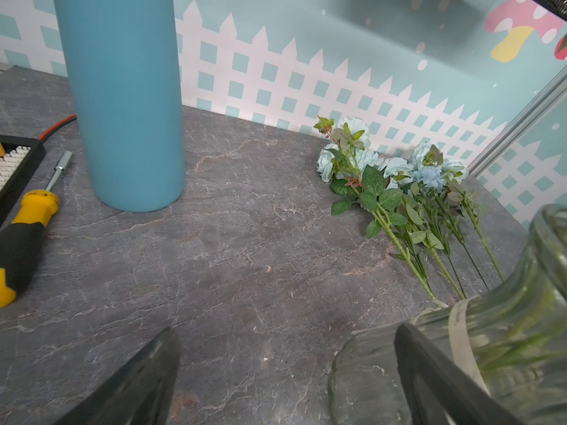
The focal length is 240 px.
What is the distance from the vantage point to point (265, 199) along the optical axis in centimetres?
36.9

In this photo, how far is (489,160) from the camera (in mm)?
738

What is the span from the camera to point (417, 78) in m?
0.549

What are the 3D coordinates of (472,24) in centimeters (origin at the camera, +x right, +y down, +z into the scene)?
(40.0, -37.3, 48.6)

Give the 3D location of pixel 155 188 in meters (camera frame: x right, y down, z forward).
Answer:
(-0.142, -0.026, 0.266)

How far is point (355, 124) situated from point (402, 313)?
0.313m

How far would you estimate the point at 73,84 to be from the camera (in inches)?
7.55

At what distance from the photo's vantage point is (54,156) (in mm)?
295

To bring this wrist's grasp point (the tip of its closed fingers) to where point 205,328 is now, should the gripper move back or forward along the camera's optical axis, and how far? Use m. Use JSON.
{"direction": "forward", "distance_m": 0.133}

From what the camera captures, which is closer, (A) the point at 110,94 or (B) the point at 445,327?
(B) the point at 445,327

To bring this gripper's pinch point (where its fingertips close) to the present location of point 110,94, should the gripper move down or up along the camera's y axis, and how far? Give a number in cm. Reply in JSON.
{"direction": "up", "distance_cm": 13.6}

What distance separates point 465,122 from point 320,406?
767mm

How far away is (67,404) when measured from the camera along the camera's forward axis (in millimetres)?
172

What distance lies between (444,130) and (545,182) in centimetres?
28.2

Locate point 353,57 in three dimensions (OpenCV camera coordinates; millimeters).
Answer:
(148, -306, 492)

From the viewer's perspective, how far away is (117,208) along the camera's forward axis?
26.9 cm

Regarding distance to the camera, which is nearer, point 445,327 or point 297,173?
point 445,327

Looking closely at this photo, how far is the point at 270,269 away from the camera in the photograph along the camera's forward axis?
293 millimetres

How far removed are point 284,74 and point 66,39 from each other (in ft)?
1.277

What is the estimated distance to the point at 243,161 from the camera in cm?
41.1

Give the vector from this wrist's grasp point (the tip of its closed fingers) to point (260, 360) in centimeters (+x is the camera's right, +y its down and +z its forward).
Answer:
(-2.2, 8.2, 13.1)

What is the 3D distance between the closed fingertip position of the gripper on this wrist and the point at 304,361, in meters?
0.170

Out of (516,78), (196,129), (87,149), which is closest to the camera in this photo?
(87,149)

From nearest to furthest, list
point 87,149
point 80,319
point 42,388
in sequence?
point 42,388
point 80,319
point 87,149

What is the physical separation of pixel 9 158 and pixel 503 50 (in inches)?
35.41

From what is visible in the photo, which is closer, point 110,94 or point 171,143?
point 110,94

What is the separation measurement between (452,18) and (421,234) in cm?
42.9
